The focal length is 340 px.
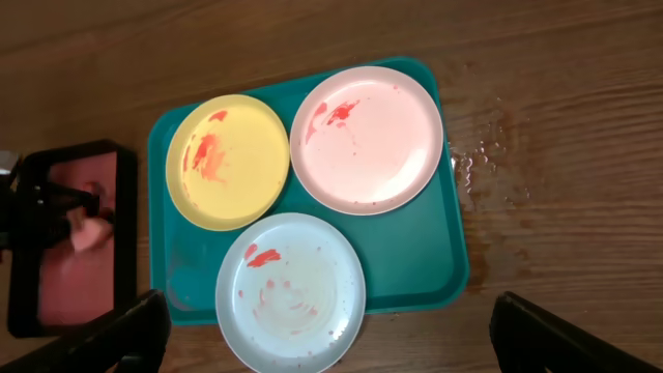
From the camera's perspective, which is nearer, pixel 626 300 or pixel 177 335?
pixel 626 300

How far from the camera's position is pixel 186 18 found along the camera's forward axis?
533 mm

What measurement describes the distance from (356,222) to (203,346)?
0.26 meters

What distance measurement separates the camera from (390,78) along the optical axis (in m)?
0.42

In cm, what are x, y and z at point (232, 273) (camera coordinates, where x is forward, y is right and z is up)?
(42.8, -12.2, -11.2)

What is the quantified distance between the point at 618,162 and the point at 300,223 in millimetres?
356

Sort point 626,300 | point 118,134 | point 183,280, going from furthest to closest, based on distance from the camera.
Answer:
point 118,134 > point 183,280 > point 626,300

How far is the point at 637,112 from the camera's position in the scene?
0.36 m

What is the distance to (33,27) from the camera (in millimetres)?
622

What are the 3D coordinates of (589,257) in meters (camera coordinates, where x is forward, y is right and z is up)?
(0.348, 0.273, -0.076)

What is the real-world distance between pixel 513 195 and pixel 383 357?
0.24 meters

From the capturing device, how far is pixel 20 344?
515mm

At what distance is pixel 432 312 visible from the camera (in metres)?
0.38

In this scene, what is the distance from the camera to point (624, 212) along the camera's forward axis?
0.35m

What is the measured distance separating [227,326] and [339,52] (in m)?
0.38

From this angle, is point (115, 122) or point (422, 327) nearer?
point (422, 327)

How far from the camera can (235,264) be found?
1.410 feet
